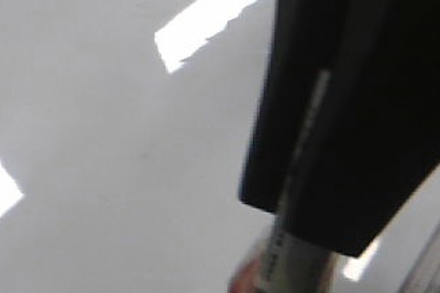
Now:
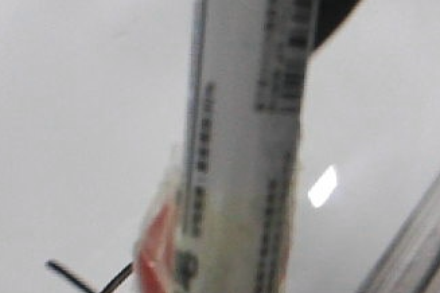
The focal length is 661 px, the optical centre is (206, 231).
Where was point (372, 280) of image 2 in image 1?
out of view
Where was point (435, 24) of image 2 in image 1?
hidden
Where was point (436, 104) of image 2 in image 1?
hidden
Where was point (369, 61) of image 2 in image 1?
hidden
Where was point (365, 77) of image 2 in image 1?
hidden
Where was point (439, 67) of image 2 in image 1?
hidden
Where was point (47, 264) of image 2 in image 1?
out of view
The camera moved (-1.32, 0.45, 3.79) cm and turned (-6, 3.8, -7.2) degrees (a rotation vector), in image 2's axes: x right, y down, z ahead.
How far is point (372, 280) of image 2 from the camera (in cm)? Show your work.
In image 1: out of view, so can't triangulate
Depth ≈ 25.0 cm
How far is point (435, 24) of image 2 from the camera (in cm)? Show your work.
In image 1: hidden, so can't triangulate
Depth ≈ 33.5 cm
